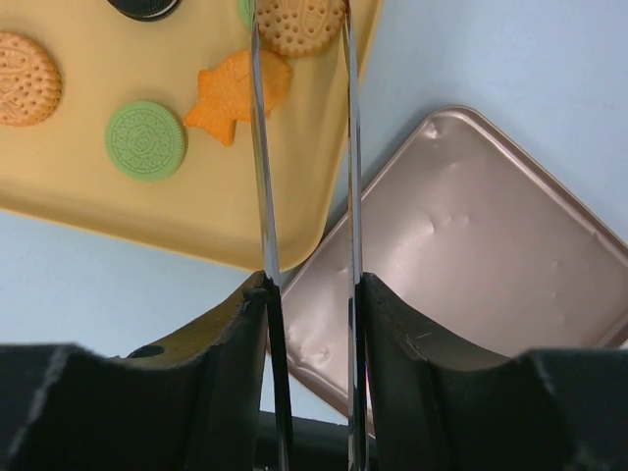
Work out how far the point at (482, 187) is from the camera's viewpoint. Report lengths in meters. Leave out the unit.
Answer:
0.224
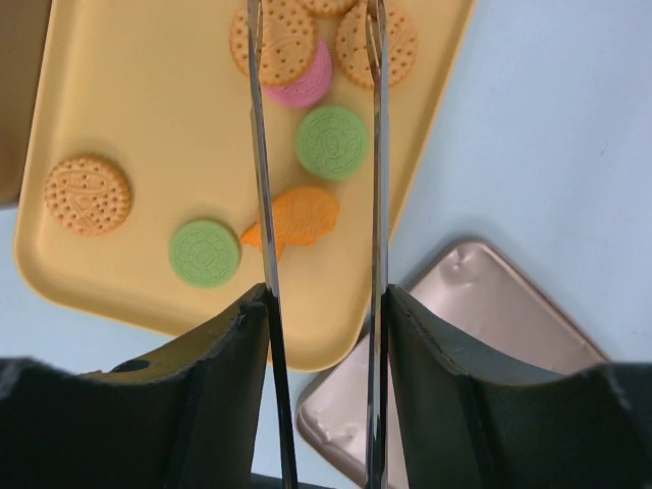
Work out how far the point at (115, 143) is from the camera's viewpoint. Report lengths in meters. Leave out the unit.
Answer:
0.240
